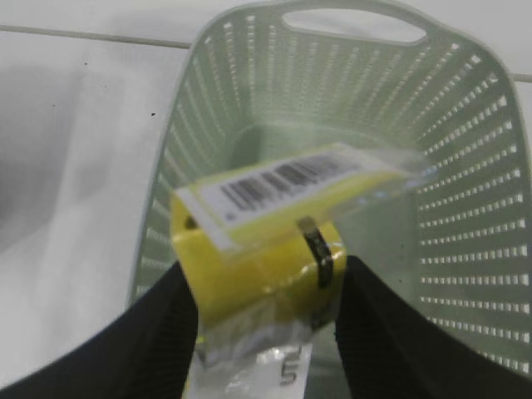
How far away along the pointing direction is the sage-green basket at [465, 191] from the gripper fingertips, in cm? 8.3 cm
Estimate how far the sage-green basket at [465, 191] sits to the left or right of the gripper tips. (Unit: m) Right: 0.103 m
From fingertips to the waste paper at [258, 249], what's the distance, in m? 0.029 m
